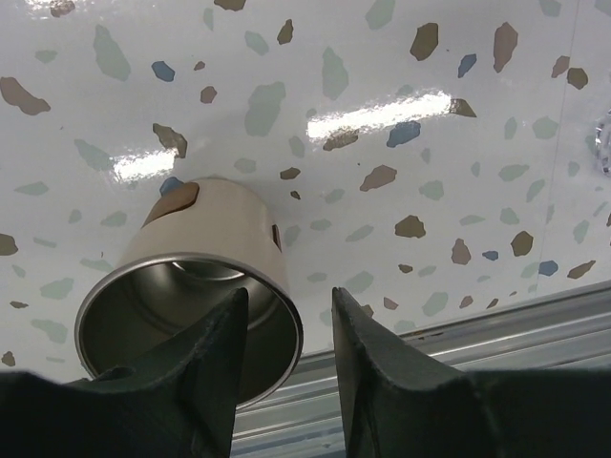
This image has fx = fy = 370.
camera-to-surface at (x=355, y=321) distance: 0.105 meters
estimated depth of the surface at (x=66, y=287): 0.208 meters
distance camera to the surface at (x=581, y=141): 0.204 meters
camera-to-surface at (x=0, y=260) distance: 0.195 meters
